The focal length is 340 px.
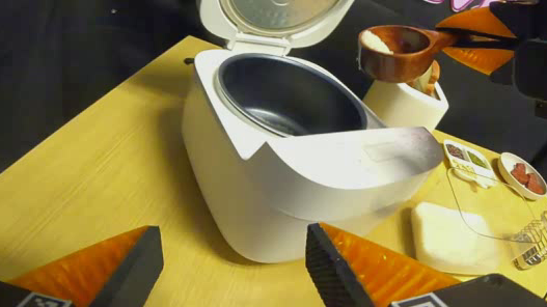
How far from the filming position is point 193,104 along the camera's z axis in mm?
396

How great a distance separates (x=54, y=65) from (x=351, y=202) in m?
0.908

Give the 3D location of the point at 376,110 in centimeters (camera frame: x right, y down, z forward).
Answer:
(20.5, -8.9, 63.3)

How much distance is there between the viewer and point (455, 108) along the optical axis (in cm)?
86.4

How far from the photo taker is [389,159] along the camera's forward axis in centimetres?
29.0

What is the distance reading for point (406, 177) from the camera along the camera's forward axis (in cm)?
28.5

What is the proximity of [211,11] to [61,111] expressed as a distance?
749 mm

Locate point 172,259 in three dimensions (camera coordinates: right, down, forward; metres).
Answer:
(-0.104, 0.137, 0.337)

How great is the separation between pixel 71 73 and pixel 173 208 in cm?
67.8

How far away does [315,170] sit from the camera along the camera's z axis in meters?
0.253

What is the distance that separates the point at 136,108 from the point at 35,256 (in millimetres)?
327

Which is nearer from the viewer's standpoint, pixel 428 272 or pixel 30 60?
pixel 428 272

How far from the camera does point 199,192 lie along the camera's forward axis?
0.427 meters

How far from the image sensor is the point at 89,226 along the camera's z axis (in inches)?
12.70

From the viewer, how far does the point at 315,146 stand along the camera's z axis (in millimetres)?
268

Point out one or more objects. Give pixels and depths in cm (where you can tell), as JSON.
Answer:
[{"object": "spoon", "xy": [399, 52]}, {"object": "open cooker", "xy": [296, 158], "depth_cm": 25.4}, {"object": "table", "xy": [83, 189], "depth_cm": 35.4}]

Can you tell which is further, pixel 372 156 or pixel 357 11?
pixel 357 11
